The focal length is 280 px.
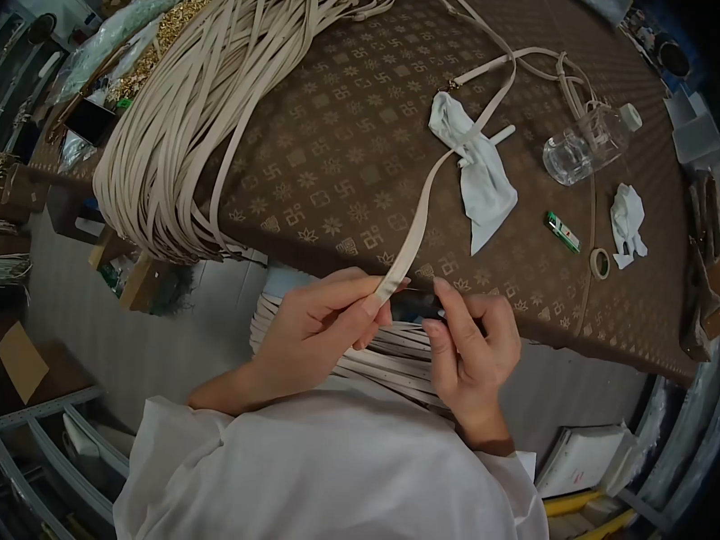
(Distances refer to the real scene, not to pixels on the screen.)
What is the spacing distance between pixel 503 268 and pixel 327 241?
21.9 centimetres

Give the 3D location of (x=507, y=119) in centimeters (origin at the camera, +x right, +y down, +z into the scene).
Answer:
(22.5, -22.2, 32.4)

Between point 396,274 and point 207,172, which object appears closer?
point 396,274

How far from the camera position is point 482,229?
1.015ft

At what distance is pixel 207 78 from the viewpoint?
0.853 feet

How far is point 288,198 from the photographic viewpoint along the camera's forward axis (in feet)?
1.031

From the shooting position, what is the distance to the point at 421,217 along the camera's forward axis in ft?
0.673

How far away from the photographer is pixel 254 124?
1.051 feet

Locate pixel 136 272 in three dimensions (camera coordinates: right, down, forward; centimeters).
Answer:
(-87.4, 0.8, 82.2)

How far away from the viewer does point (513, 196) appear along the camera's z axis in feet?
0.994

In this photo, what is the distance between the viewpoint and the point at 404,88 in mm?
325

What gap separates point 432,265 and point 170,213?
0.345 meters

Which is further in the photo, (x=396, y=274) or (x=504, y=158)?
(x=504, y=158)

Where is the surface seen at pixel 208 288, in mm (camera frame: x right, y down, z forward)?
(-624, 76, 1022)

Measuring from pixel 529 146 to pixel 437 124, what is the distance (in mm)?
154

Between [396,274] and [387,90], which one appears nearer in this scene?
[396,274]

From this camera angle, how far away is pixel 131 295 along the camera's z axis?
872mm

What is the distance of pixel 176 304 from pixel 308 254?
1.052 metres

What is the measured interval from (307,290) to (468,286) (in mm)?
208

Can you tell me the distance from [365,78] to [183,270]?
1046 millimetres

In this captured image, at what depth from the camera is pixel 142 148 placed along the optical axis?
10.15 inches
